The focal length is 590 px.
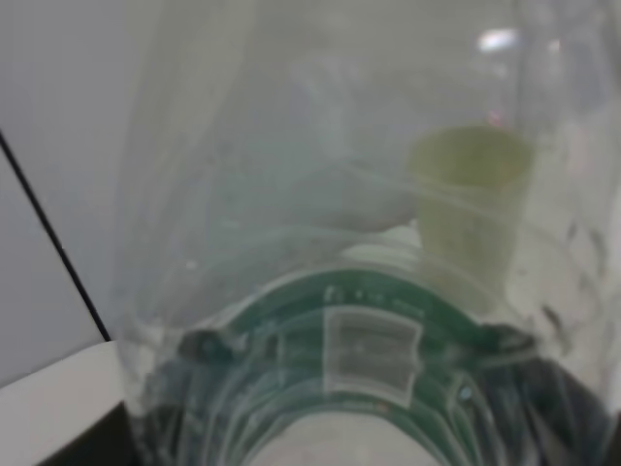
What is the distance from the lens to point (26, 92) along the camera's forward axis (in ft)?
1.536

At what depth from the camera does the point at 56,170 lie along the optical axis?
498 mm

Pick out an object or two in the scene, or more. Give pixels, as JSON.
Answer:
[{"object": "pale green cup", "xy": [471, 194]}]

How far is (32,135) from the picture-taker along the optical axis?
0.490m

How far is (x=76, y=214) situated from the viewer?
50.9cm

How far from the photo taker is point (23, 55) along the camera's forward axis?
449mm

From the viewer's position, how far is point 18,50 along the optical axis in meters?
0.448

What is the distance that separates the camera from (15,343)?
0.465 meters

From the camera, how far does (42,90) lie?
0.462 meters
